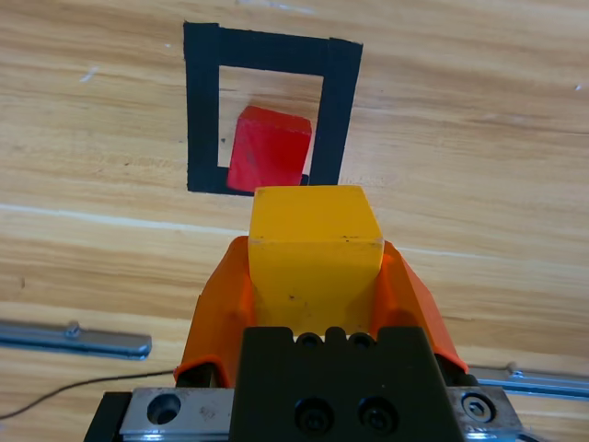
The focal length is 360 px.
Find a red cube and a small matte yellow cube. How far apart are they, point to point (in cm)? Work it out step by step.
Red cube: pixel (271, 145), depth ≈ 19.2 cm
Small matte yellow cube: pixel (316, 244), depth ≈ 11.1 cm
Gap across the image ≈ 5.3 cm
Depth gap = 19.2 - 11.1 = 8.1 cm
Total distance = √(gap across the image² + depth gap²) = √(5.3² + 8.1²) = 9.7 cm
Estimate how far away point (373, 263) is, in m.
0.115
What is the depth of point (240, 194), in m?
0.251
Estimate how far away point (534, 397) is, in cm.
34.5
